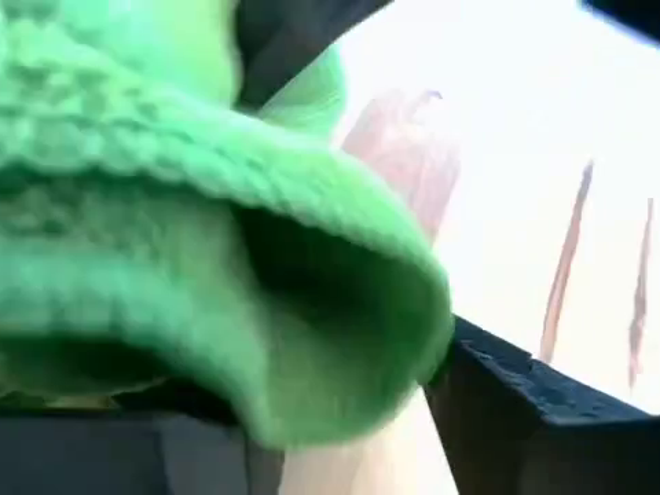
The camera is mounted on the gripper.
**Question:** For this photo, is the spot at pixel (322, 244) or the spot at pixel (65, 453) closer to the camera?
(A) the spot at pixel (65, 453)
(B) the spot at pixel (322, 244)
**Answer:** A

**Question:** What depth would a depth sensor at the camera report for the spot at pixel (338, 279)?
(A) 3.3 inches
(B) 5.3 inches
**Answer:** A

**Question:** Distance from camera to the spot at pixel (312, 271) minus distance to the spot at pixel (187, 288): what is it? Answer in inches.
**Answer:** 0.8 inches.

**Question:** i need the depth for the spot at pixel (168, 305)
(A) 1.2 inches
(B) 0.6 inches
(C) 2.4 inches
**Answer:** C

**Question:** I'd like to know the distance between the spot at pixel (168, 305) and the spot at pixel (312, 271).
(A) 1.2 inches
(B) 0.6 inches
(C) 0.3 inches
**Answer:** A

